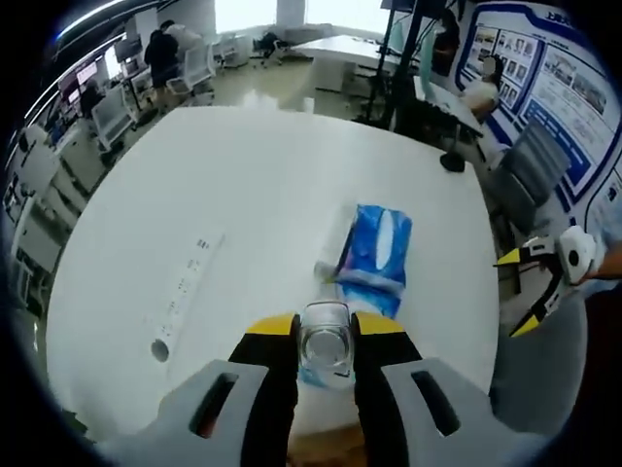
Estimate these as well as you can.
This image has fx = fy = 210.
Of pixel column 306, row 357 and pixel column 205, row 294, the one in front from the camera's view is pixel column 306, row 357.
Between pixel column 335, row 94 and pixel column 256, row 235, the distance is 2764 millimetres.
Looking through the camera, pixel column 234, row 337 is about 250 millimetres away.
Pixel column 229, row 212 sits 362 millimetres from the camera.
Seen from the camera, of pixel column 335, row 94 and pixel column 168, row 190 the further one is pixel column 335, row 94.
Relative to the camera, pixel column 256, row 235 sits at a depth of 341 millimetres.
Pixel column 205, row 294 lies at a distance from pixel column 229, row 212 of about 158 millimetres.
